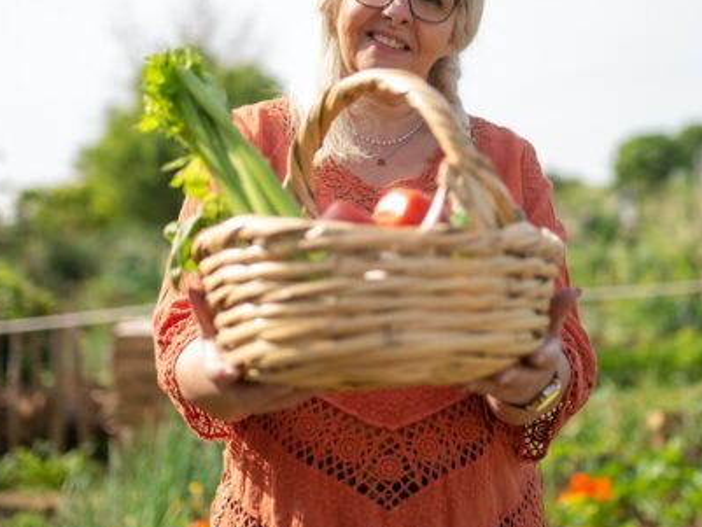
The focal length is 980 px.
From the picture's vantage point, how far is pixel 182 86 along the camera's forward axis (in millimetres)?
1405

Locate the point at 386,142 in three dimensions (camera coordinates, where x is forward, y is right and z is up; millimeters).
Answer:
(1711, 62, 212)

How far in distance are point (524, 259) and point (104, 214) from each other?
80.9ft

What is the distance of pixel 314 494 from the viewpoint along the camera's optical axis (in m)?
1.51

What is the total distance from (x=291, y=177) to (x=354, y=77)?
175 millimetres

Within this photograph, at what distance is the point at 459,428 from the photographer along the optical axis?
1.54 meters

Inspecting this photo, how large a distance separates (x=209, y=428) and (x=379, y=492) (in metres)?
0.31

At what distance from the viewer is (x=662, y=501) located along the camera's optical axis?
4661 mm

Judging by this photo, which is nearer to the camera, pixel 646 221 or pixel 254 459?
pixel 254 459

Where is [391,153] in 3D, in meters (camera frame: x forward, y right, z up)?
(1.70, 0.07, 0.19)

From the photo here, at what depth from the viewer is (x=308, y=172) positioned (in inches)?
55.9

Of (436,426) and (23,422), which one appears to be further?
(23,422)

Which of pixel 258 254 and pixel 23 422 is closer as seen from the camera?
pixel 258 254

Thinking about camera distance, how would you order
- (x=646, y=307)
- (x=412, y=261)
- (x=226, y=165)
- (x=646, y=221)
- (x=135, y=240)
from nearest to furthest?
(x=412, y=261)
(x=226, y=165)
(x=646, y=307)
(x=646, y=221)
(x=135, y=240)

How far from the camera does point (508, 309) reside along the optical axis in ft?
3.77

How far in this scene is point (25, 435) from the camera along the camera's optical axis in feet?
22.9

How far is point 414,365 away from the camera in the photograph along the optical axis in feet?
3.54

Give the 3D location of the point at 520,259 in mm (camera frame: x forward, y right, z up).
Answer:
(1149, 202, 4)

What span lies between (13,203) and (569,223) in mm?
8638

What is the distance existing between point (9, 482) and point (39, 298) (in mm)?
2083

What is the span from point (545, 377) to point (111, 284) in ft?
47.7

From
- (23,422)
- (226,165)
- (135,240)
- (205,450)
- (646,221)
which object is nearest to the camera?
(226,165)

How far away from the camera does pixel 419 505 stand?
1.52 meters
